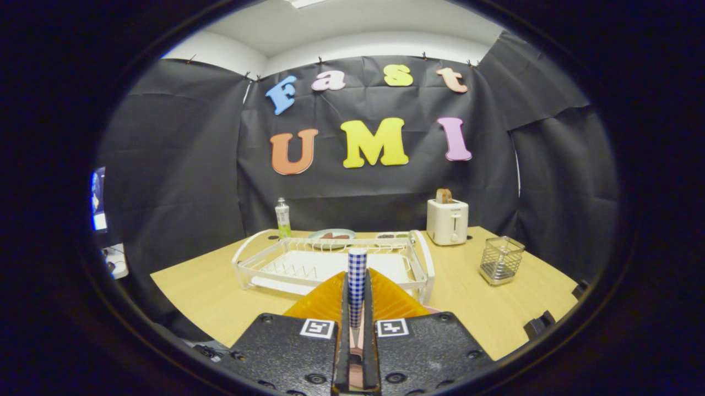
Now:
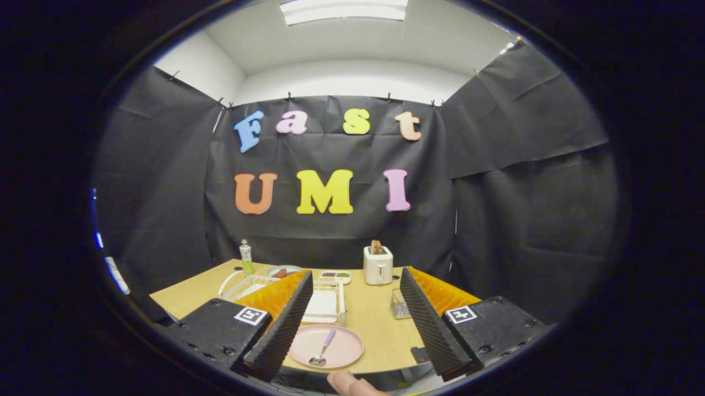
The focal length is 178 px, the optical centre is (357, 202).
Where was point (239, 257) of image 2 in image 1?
[276, 224]
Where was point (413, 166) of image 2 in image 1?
[466, 117]
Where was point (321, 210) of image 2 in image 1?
[372, 162]
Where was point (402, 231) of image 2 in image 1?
[464, 186]
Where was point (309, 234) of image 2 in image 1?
[359, 190]
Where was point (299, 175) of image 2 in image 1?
[344, 126]
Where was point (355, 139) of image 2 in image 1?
[400, 90]
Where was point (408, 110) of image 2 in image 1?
[448, 67]
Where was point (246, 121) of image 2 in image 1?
[278, 87]
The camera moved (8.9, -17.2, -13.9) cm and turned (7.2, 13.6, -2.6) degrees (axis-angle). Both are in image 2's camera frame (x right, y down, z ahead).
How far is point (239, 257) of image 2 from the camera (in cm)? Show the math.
In image 1: (276, 224)
Lens distortion: too large to triangulate
Estimated depth ~ 93.9 cm
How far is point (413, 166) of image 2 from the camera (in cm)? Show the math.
In image 1: (466, 117)
Lens distortion: too large to triangulate
Estimated depth ~ 108.4 cm
